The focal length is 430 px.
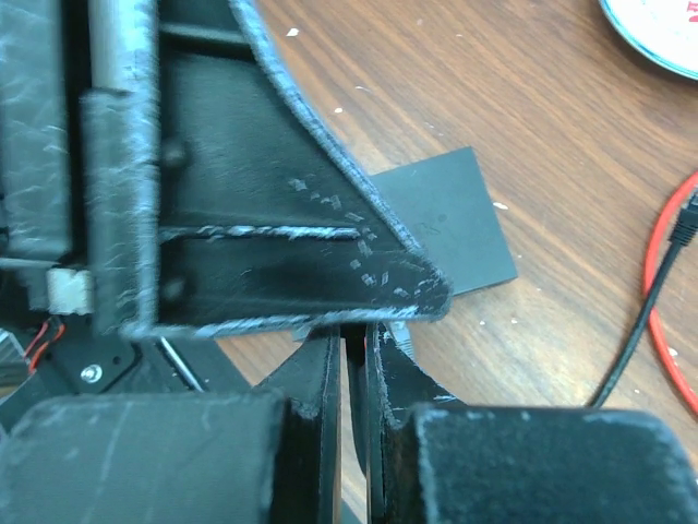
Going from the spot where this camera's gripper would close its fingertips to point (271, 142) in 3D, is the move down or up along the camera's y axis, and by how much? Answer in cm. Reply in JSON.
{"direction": "up", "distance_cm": 4.8}

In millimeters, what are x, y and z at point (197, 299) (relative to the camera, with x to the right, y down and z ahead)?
(-39, 7, 103)

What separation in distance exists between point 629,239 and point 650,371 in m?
0.092

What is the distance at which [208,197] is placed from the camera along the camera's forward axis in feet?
0.328

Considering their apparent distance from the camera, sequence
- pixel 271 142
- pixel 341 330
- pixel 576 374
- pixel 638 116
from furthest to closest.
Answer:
1. pixel 638 116
2. pixel 576 374
3. pixel 341 330
4. pixel 271 142

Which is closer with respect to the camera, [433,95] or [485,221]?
[485,221]

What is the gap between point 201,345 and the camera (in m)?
0.328

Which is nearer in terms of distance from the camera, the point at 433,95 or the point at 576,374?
the point at 576,374

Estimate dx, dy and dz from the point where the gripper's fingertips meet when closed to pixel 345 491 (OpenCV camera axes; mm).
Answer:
(-7, 137, 147)

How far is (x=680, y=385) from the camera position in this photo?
0.280 meters

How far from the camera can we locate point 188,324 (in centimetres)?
9.5

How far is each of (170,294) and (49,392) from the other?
309mm

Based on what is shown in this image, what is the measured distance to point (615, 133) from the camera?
320mm

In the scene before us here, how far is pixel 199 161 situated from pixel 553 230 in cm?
27.9

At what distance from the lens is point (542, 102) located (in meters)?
0.332

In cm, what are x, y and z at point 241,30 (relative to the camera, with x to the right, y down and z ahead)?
(-2.4, -4.9, 8.7)

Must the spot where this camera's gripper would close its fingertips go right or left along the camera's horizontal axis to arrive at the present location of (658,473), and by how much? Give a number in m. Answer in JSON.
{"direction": "right", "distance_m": 0.023}

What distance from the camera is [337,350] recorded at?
109 millimetres

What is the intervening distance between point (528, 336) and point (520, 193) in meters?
0.106

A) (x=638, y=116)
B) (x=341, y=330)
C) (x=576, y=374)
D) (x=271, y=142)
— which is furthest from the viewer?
(x=638, y=116)

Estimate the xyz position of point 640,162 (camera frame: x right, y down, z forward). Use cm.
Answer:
(21.0, -7.9, 31.4)

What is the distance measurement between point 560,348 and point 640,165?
15.0 centimetres

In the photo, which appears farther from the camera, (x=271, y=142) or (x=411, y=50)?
(x=411, y=50)

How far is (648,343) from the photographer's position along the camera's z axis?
0.951ft

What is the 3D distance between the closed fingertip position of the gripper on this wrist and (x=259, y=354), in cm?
19.1

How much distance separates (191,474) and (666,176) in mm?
376

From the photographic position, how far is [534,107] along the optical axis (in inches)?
13.05
